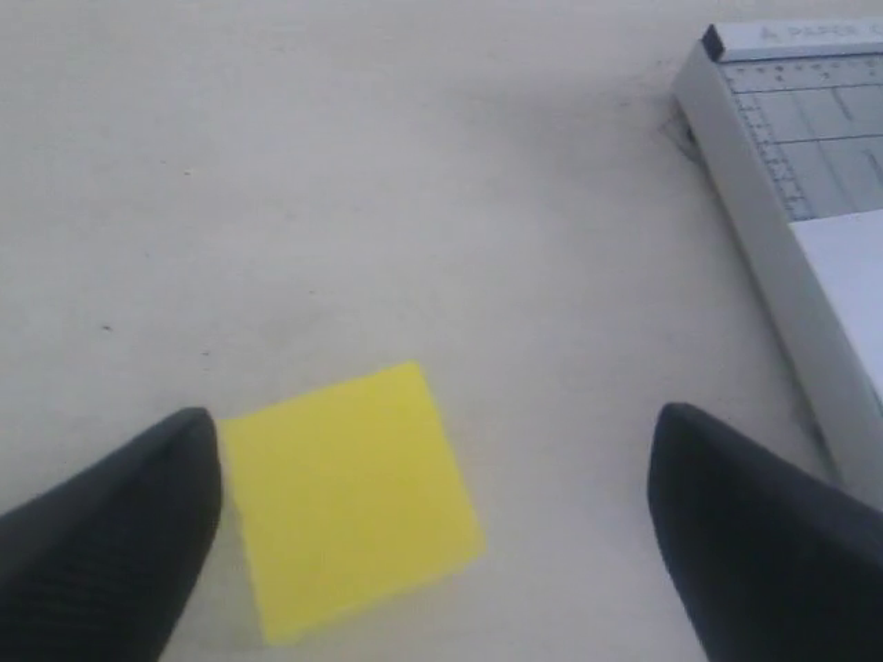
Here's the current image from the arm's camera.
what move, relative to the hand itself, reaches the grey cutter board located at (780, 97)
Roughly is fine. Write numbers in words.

one hundred sixty-five millimetres to the right, forty-nine millimetres up, two hundred twenty millimetres forward

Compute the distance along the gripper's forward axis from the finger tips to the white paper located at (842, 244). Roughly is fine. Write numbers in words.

one hundred fifty-nine millimetres

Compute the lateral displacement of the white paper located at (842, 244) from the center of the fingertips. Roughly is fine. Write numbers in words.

one hundred seventy millimetres to the right

